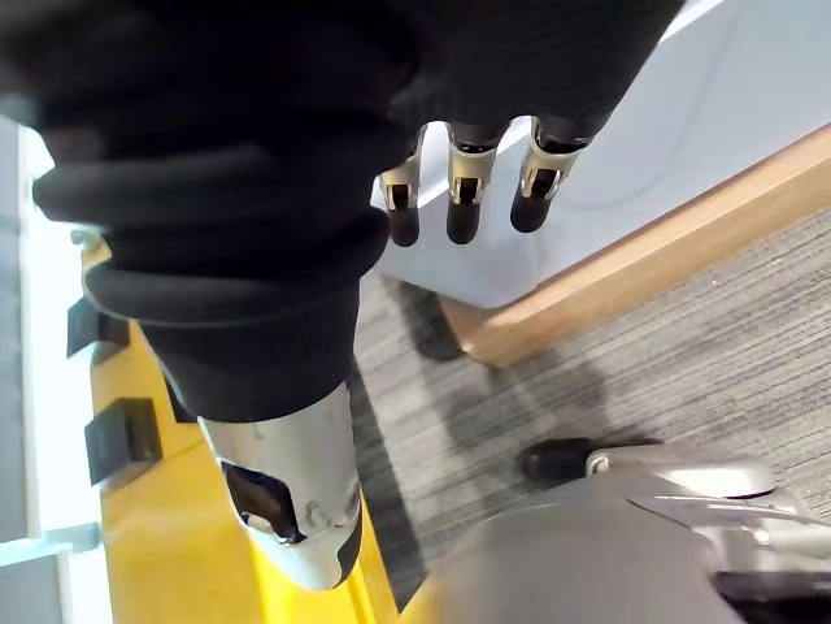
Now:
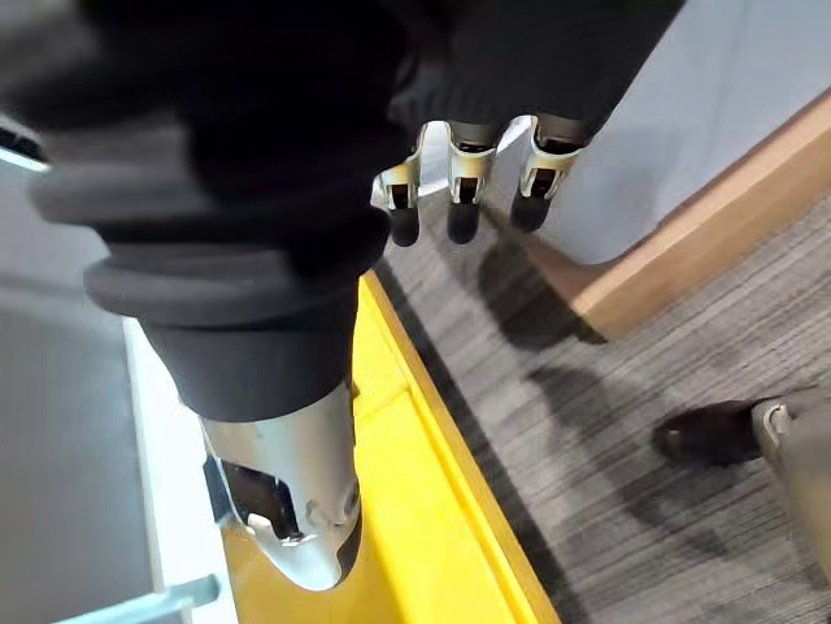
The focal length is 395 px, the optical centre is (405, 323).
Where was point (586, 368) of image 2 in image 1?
[474, 387]
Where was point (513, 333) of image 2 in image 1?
[421, 341]
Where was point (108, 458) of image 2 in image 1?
out of view
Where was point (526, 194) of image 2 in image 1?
on the gripper
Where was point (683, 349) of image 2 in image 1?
[557, 384]
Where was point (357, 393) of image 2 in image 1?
hidden
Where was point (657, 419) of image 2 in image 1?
[525, 441]
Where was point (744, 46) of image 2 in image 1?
[607, 172]
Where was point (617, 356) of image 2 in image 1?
[504, 381]
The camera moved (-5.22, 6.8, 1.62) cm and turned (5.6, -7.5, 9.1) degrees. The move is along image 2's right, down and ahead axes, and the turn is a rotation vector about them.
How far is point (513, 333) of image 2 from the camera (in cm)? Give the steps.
In image 1: (421, 341)
Lens distortion: small
Corrected for the turn = (421, 341) rotated by (-5.6, 7.5, -9.1) degrees = (479, 373)
Parallax in y = 373 − 333 = 40 px
Pixels from centre = 373 − 323 = 50 px
Depth = (focal length × move down − pixels from centre × move ahead) / parallax = (395 × 6.8 − 50 × 1.62) / 40 = (2686 − 81) / 40 = 2605 / 40 = 65.1 cm
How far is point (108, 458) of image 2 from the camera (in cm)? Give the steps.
In image 1: out of view, so can't triangulate
Estimated depth ≈ 91.8 cm
